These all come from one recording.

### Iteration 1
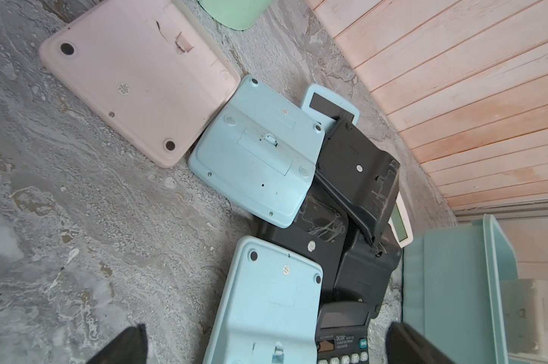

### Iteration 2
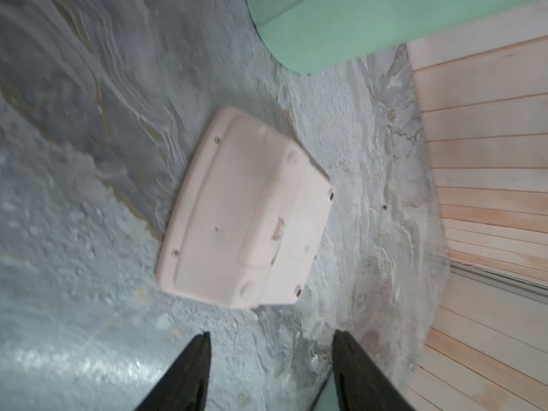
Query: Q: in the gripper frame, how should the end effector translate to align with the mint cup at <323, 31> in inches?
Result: right: 1.2 inches, then up: 4.5 inches
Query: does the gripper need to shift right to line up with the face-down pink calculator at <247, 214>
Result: nope
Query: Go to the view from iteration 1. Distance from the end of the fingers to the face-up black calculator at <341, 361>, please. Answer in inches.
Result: 10.1 inches
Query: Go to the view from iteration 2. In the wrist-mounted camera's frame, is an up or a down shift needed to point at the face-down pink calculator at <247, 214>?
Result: up
